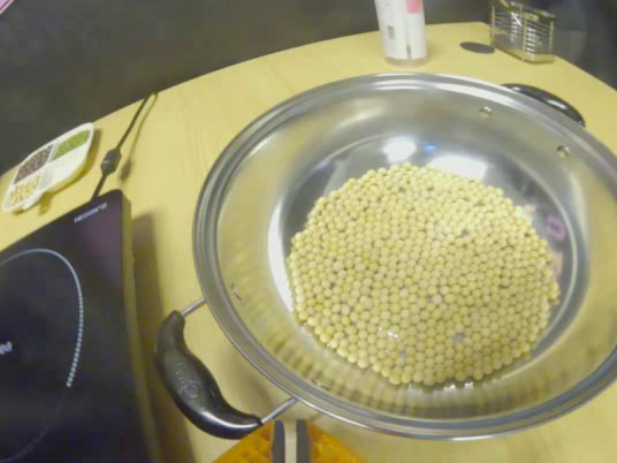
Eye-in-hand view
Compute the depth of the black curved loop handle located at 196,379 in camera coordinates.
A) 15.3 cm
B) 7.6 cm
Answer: A
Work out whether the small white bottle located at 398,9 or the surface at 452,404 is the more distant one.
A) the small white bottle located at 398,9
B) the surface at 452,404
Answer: A
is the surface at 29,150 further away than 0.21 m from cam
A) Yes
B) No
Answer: A
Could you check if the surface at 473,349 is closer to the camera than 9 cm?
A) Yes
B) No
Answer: B
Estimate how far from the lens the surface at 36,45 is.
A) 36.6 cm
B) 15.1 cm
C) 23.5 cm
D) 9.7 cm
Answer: A
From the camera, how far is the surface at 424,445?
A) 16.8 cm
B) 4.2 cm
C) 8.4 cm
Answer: A
